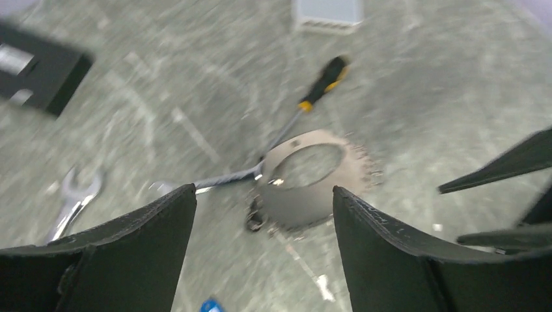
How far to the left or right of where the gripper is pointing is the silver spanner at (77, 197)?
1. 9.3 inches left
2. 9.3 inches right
1

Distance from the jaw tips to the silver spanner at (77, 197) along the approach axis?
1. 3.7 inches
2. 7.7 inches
1

